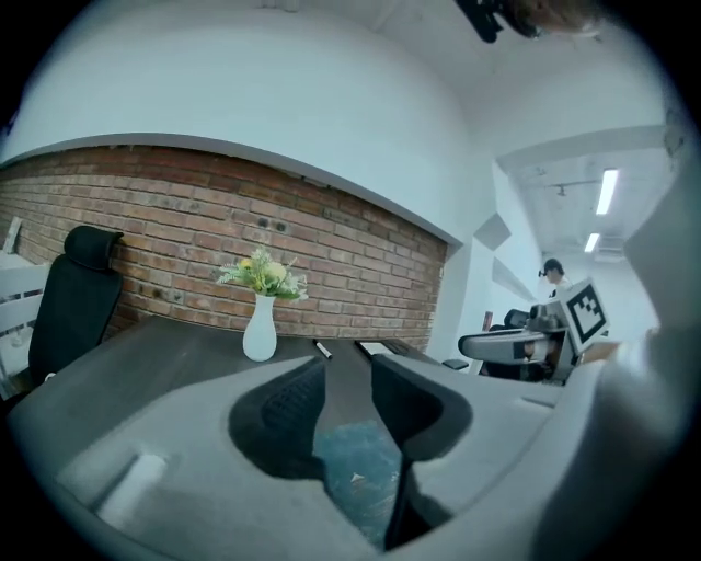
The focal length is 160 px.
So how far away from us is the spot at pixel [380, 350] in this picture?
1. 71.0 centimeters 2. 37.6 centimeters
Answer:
1
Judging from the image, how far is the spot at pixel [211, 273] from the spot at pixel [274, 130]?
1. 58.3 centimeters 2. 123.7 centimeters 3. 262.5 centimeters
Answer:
1
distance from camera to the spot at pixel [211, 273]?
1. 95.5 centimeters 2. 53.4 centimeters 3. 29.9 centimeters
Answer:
2
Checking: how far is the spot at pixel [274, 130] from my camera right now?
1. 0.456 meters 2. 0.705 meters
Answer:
1
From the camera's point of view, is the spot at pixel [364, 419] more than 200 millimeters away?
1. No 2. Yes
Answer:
2
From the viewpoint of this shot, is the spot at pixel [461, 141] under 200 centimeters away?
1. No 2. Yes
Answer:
2
